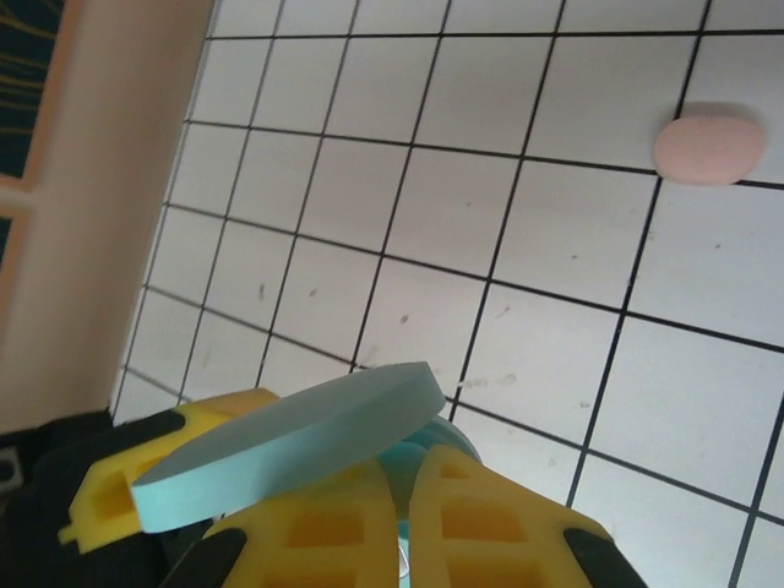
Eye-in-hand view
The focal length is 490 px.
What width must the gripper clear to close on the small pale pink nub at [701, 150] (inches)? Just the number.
1.6
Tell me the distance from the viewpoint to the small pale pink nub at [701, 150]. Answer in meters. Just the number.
0.306
